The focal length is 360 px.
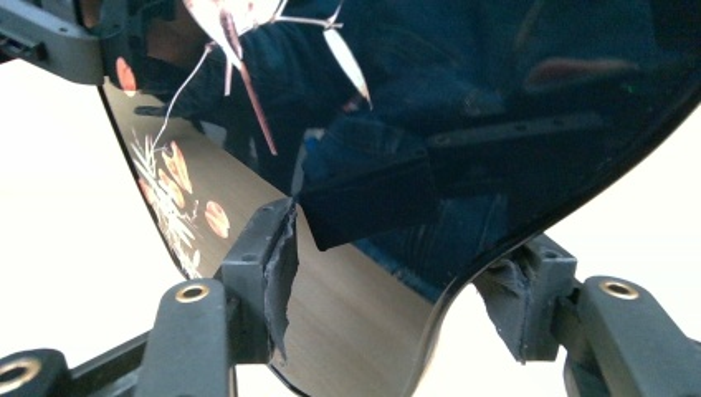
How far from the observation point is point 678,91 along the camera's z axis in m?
0.046

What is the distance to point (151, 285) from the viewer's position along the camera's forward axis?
21.7 cm

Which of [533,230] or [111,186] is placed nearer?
[533,230]

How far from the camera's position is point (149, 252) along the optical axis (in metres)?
0.232

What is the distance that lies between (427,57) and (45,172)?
0.331 metres

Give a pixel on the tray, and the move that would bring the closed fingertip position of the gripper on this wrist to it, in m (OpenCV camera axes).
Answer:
(496, 124), offset (0.016, -0.019, -0.053)

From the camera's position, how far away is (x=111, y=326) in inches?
7.90

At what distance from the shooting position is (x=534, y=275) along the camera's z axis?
71mm

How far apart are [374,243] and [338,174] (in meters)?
0.019

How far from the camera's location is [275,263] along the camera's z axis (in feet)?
0.239

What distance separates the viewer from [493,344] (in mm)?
194

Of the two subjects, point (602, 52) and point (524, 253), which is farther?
point (524, 253)

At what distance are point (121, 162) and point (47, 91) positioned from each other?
0.509ft

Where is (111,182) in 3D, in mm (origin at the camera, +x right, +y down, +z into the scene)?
(-182, -12, 273)

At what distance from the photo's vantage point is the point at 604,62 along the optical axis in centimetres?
4.9

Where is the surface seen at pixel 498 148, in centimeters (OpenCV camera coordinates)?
(2.5, -0.9, 6.1)

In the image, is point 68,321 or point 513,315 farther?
point 68,321

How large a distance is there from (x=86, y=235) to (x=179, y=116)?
165mm
